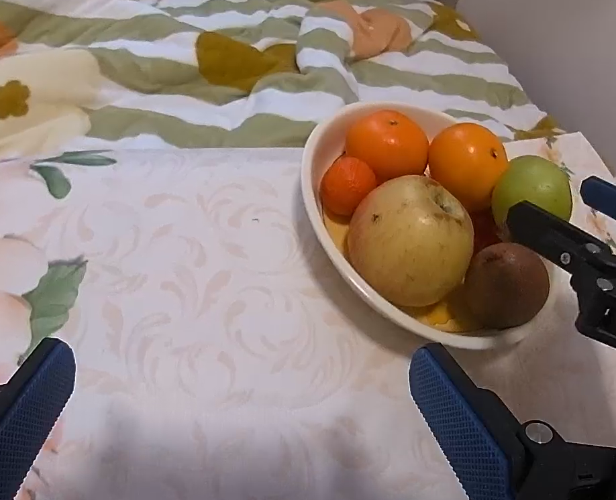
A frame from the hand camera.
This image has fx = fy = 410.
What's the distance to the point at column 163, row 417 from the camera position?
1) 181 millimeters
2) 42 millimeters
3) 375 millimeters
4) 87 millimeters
1) 181 millimeters

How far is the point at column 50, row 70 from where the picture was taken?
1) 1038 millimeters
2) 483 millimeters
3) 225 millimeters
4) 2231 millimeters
2) 483 millimeters

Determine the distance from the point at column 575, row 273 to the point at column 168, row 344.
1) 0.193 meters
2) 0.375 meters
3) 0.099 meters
1) 0.193 meters

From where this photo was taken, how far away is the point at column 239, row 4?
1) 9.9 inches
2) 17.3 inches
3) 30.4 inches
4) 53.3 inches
3) 30.4 inches

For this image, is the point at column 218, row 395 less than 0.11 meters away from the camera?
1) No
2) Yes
1) No

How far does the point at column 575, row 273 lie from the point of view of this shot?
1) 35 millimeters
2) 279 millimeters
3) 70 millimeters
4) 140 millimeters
4) 140 millimeters

